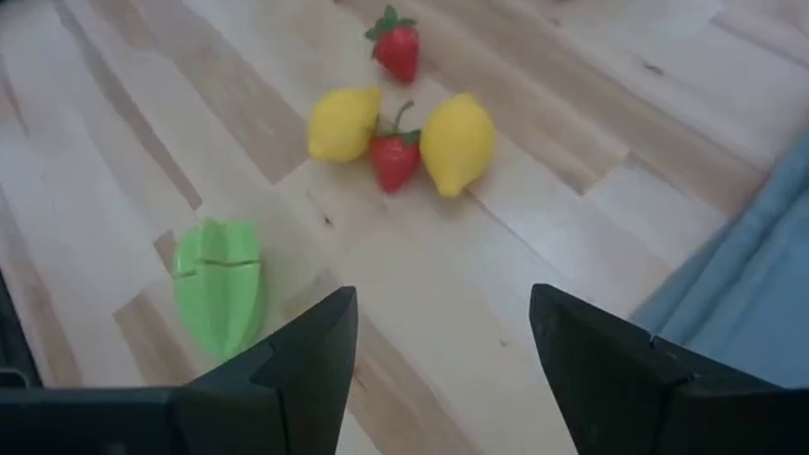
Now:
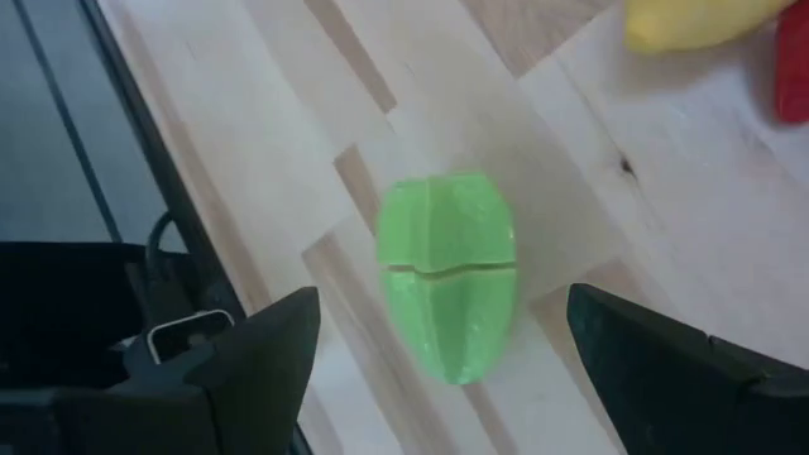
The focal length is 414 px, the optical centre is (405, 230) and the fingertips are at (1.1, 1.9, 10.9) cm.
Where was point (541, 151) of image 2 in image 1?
[285, 219]
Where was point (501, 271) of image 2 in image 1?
[247, 266]
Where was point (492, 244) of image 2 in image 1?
[243, 252]
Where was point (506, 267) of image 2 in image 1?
[251, 263]
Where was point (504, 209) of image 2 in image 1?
[252, 236]
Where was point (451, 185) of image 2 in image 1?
[224, 226]
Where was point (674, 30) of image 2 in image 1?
[325, 148]
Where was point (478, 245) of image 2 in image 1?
[234, 253]
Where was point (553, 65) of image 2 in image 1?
[291, 178]
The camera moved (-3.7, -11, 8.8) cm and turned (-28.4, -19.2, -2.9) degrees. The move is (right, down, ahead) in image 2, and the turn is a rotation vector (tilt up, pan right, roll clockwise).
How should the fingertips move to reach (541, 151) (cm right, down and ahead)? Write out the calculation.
Same point in image 1: (285, 219)
Lens distortion: small
Without the rotation = (285, 219) rotated by (28.4, 19.2, 2.9) degrees = (429, -8)
Parallax in y = -8 − 151 = -159 px
Pixels from centre = -8 − 230 = -238 px
Depth = (focal length × move down − pixels from centre × move ahead) ÷ parallax = (414 × (-11) − (-238) × 8.8) ÷ (-159) = (-4554 − (-2094.4)) ÷ (-159) = -2459.6 ÷ (-159) = 15.5 cm
Right of the camera = (x − centre x) × depth ÷ focal length = (541 − 405) × 15.5 ÷ 414 = 5.1 cm
Down from the camera = (y − centre y) × depth ÷ focal length = (151 − 230) × 15.5 ÷ 414 = -3.0 cm
Offset = (right, down, depth) − fingertips = (5.1, -3.0, 15.5) − (1.1, 1.9, 10.9) = (4.0, -4.9, 4.6) cm
Would closing now pinch that exact spot? no
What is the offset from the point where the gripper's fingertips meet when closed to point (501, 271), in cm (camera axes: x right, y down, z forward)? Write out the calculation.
Same point in image 1: (247, 266)
Lens distortion: small
Without the rotation = (247, 266) rotated by (28.4, 19.2, 2.9) degrees = (392, 49)
Parallax in y = 49 − 271 = -222 px
Pixels from centre = 49 − 230 = -181 px
Depth = (focal length × move down − pixels from centre × move ahead) ÷ parallax = (414 × (-11) − (-181) × 8.8) ÷ (-222) = (-4554 − (-1592.8)) ÷ (-222) = -2961.2 ÷ (-222) = 13.3 cm
Right of the camera = (x − centre x) × depth ÷ focal length = (501 − 405) × 13.3 ÷ 414 = 3.1 cm
Down from the camera = (y − centre y) × depth ÷ focal length = (271 − 230) × 13.3 ÷ 414 = 1.3 cm
Offset = (right, down, depth) − fingertips = (3.1, 1.3, 13.3) − (1.1, 1.9, 10.9) = (2.0, -0.6, 2.4) cm
Would closing now pinch that exact spot? no
